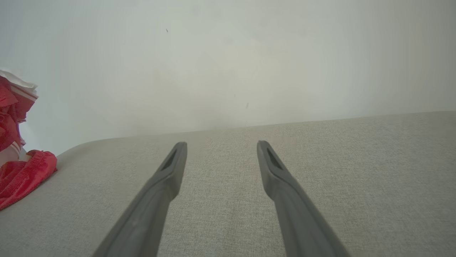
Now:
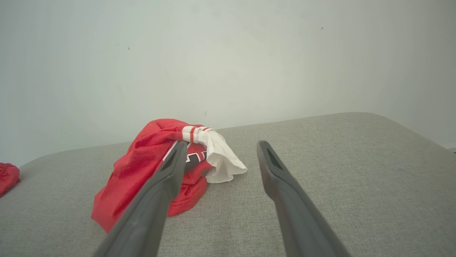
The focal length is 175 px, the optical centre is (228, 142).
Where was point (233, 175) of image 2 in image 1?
hidden
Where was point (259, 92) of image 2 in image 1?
[317, 83]
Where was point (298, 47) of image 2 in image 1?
[377, 25]
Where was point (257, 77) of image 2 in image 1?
[317, 64]
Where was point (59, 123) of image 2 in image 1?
[100, 111]
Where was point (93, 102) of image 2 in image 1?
[131, 91]
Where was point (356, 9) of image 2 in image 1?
out of view
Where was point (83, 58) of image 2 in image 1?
[122, 44]
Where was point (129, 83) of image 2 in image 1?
[167, 71]
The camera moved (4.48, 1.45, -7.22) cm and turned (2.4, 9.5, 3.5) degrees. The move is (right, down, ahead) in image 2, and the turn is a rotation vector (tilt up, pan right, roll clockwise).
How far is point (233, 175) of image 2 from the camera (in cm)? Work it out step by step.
Match in image 1: hidden, so can't triangulate
Estimated depth ≈ 28.0 cm
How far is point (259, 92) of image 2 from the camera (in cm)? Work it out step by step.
Match in image 1: (317, 83)
Lens distortion: small
Without the rotation = (317, 83) rotated by (-2.4, -9.5, -3.5) degrees = (279, 90)
Shift in x = 279 - 259 = 20 px
Pixels from centre = 279 - 228 = 51 px
Depth = (focal length * move right - pixels from centre * move ahead) / shift = (175 * 4.48 - 51 * (-7.22)) / 20 = (784 - (-368.22)) / 20 = 1152.22 / 20 = 57.6 cm
